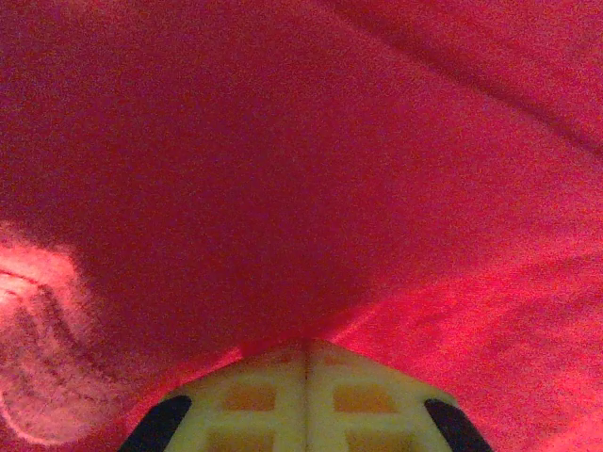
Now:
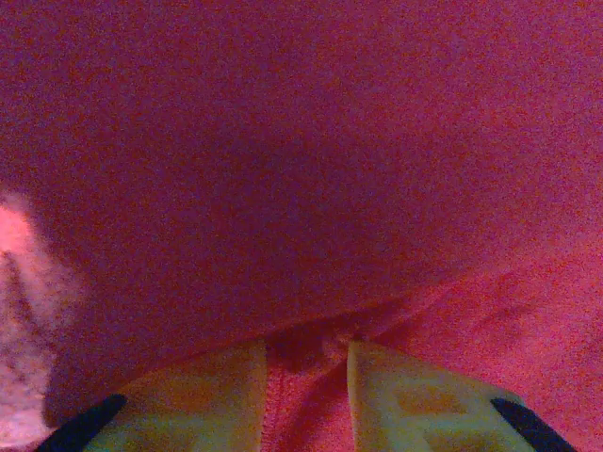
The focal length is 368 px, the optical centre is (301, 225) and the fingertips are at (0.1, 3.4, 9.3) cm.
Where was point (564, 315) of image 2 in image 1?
[470, 320]
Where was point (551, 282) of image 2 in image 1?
[460, 294]
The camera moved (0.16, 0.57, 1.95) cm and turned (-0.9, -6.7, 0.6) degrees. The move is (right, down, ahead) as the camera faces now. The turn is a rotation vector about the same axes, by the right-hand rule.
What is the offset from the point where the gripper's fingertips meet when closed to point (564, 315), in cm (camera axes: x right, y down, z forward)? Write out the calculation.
Match in image 1: (470, 320)
Lens distortion: small
Corrected for the turn = (470, 320) rotated by (0.9, 6.7, -0.6) degrees = (526, 318)
Parallax in x = 526 − 564 = -38 px
Pixels from centre = 526 − 301 = 225 px
Depth = (focal length × move right − pixels from centre × move ahead) / parallax = (368 × 0.16 − 225 × 1.95) / (-38) = (58.88 − 438.75) / (-38) = -379.87 / (-38) = 10.0 cm
Right of the camera ≈ 7.3 cm
Down from the camera ≈ 2.5 cm
From the fingertips = (right, down, depth) − fingertips = (7.3, 2.5, 10.0) − (0.1, 3.4, 9.3) = (7.2, -0.9, 0.7) cm
If I closed now, would that point be between the fingertips? no
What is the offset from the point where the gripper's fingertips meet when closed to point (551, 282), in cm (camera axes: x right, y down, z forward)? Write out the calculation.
Match in image 1: (460, 294)
Lens distortion: small
Corrected for the turn = (460, 294) rotated by (0.9, 6.7, -0.6) degrees = (514, 290)
Parallax in x = 514 − 551 = -37 px
Pixels from centre = 514 − 301 = 213 px
Depth = (focal length × move right − pixels from centre × move ahead) / parallax = (368 × 0.16 − 213 × 1.95) / (-37) = (58.88 − 415.35) / (-37) = -356.47 / (-37) = 9.6 cm
Right of the camera = (x − centre x) × depth / focal length = (551 − 301) × 9.6 / 368 = 6.5 cm
Down from the camera = (y − centre y) × depth / focal length = (282 − 225) × 9.6 / 368 = 1.5 cm
From the fingertips = (right, down, depth) − fingertips = (6.5, 1.5, 9.6) − (0.1, 3.4, 9.3) = (6.4, -1.9, 0.3) cm
If I closed now, would that point be between the fingertips? no
